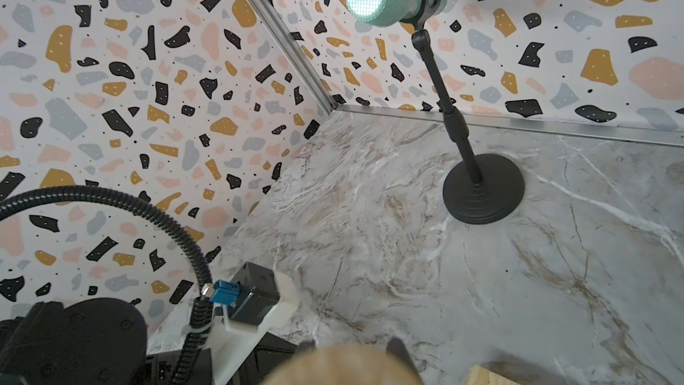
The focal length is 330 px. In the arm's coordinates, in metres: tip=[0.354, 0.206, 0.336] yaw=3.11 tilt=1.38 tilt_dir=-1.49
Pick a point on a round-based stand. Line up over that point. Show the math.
Round-based stand: at (476, 204)
Where the gripper would land: (352, 357)
Gap right in the picture ≈ 0.041 m
Gap up in the picture ≈ 0.295 m
Picture right, in the arm's axes = (cos(yaw), sin(yaw)) = (cos(3.11), sin(3.11)) = (-1.000, 0.032)
Picture up, in the arm's axes = (-sin(yaw), cos(yaw)) = (-0.032, -1.000)
Move = gap right × picture right + gap up × picture up = 0.041 × (-1.000, 0.032) + 0.295 × (-0.032, -1.000) = (-0.050, -0.294) m
New position = tip + move = (0.354, 0.206) + (-0.050, -0.294) = (0.304, -0.088) m
Length of the move = √((-0.050)² + (-0.294)²) = 0.298 m
Already lined up (within 0.02 m)? 0.298 ≥ 0.02, so no
